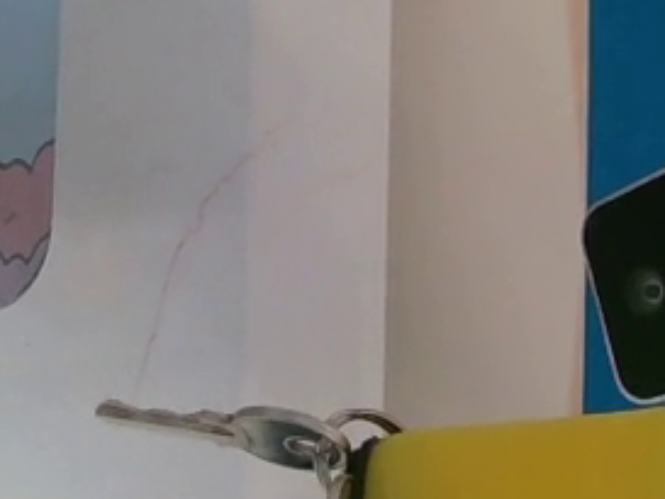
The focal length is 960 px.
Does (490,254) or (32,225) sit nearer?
(32,225)

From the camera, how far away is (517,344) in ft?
2.16

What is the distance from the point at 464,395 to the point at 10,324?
0.45m

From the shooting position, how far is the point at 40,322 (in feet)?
0.91

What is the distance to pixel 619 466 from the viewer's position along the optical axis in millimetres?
104

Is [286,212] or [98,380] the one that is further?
[286,212]

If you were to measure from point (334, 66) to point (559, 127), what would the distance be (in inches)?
7.83

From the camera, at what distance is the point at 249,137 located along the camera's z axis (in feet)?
1.39

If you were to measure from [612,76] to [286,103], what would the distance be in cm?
28.5

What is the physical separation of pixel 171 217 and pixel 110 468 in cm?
9.3

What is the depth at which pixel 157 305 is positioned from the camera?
13.52 inches

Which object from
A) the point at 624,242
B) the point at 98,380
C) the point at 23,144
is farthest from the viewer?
the point at 98,380

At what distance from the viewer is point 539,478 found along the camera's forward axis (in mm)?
104

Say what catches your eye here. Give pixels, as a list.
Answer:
- flat key (186, 422)

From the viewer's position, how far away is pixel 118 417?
304 millimetres

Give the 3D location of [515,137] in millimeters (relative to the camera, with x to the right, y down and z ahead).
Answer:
(127, -78, 665)

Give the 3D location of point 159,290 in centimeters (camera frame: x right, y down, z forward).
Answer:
(-6.2, 1.5, 34.5)

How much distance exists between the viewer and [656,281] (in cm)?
18.2
